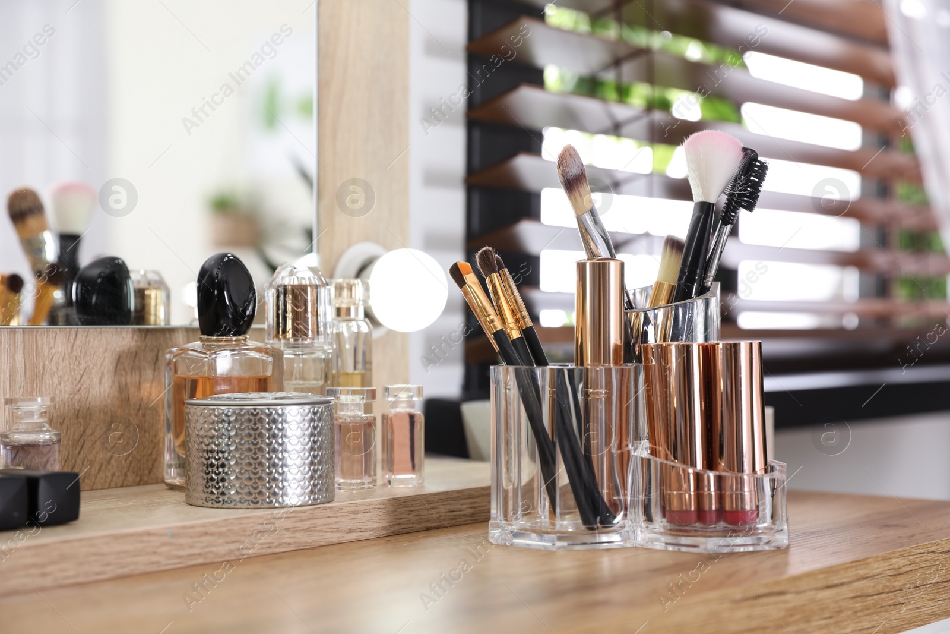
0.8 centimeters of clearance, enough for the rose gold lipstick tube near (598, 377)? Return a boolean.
false
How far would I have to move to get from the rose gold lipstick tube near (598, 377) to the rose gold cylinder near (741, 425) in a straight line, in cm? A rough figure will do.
7 centimeters
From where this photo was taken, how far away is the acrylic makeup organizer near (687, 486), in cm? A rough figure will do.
56 centimeters
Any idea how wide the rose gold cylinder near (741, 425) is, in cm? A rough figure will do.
2 centimeters
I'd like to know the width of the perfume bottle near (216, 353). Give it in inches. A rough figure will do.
2 inches
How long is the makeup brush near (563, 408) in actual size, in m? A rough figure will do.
0.13 meters
